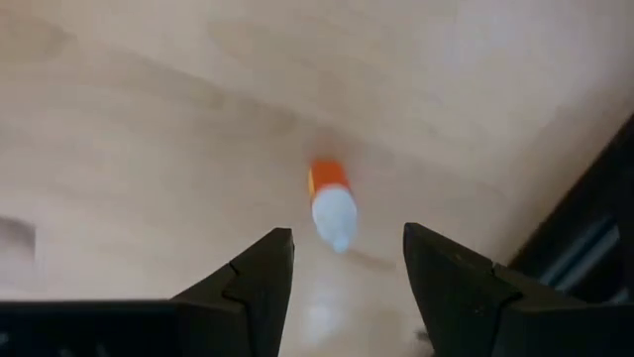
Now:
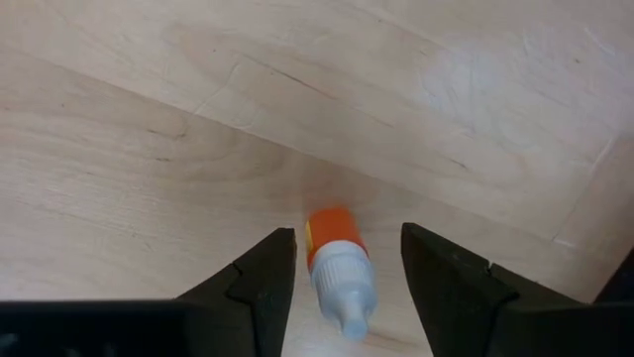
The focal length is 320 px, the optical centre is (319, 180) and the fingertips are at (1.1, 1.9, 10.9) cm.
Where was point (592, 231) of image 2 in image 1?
[530, 184]
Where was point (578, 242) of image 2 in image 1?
[518, 193]
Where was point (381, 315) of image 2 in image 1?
[357, 238]
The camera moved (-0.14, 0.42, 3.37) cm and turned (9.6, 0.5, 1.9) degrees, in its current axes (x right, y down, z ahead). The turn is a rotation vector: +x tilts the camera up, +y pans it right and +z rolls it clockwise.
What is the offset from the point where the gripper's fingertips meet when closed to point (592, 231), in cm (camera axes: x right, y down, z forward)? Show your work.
Match in image 1: (530, 184)
Lens distortion: small
Corrected for the turn = (530, 184) rotated by (-9.6, -0.5, -1.9) degrees = (530, 231)
Shift in x = 530 - 592 = -62 px
Pixels from centre = 530 - 319 = 211 px
Depth = (focal length * move right - pixels from centre * move ahead) / shift = (320 * (-0.14) - 211 * 3.37) / (-62) = (-44.8 - 711.07) / (-62) = -755.87 / (-62) = 12.2 cm
Right of the camera ≈ 10.6 cm
Down from the camera ≈ 2.0 cm
From the fingertips = (right, down, depth) - fingertips = (10.6, 2.0, 12.2) - (1.1, 1.9, 10.9) = (9.5, 0.1, 1.3) cm
Between the fingers? no
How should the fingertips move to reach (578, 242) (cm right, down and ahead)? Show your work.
Match in image 1: (518, 193)
Lens distortion: small
Corrected for the turn = (518, 193) rotated by (-9.6, -0.5, -1.9) degrees = (519, 241)
Shift in x = 519 - 578 = -59 px
Pixels from centre = 519 - 319 = 200 px
Depth = (focal length * move right - pixels from centre * move ahead) / shift = (320 * (-0.14) - 200 * 3.37) / (-59) = (-44.8 - 674) / (-59) = -718.8 / (-59) = 12.2 cm
Right of the camera = (x - centre x) * depth / focal length = (578 - 319) * 12.2 / 320 = 9.9 cm
Down from the camera = (y - centre y) * depth / focal length = (242 - 180) * 12.2 / 320 = 2.4 cm
From the fingertips = (right, down, depth) - fingertips = (9.9, 2.4, 12.2) - (1.1, 1.9, 10.9) = (8.8, 0.5, 1.3) cm
Between the fingers? no
